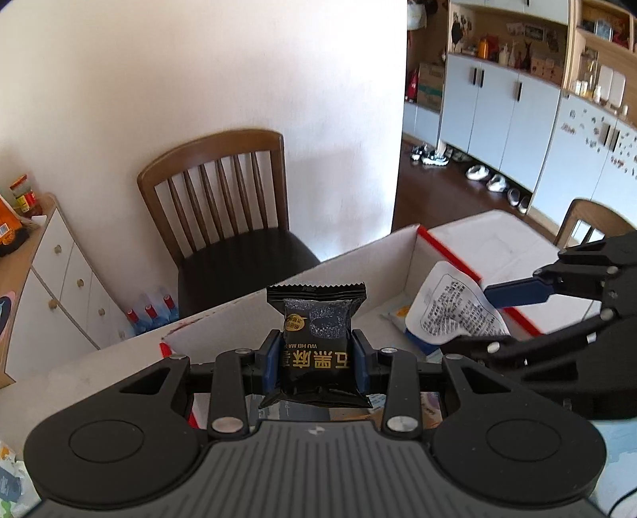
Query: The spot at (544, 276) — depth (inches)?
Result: ~5.9 in
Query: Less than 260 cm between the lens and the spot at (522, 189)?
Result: yep
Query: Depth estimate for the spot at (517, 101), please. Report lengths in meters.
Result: ~1.450 m
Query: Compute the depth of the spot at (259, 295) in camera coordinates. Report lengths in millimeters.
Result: ~246 mm
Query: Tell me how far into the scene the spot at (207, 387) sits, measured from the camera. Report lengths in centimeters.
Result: ~9.0 cm
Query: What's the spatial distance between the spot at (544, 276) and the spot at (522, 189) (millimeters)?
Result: ~2278 mm
